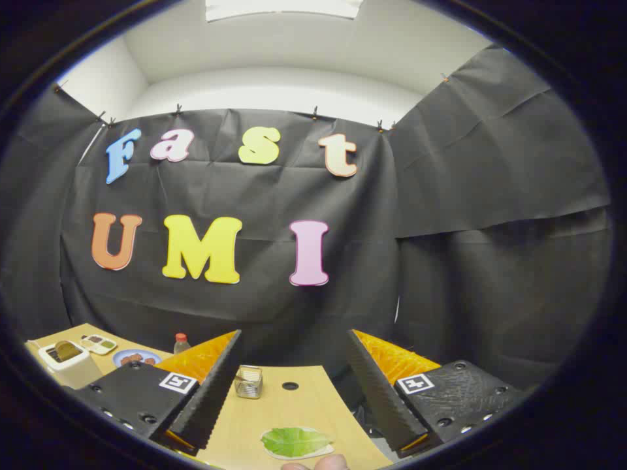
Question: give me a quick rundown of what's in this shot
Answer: A fisheye view over a light wooden table, with two gripper jaws reaching in from the bottom left and right. Black sheeting hangs behind it with big colorful letters spelling "Fast UMI". On the table there's a leaf-shaped green item near the front, a small container behind it, and a toaster-like appliance, a plate and a bottle over on the left.

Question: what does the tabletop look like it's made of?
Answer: Looks like light-colored wood or a wood laminate.

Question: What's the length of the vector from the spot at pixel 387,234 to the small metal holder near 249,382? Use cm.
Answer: 85.1

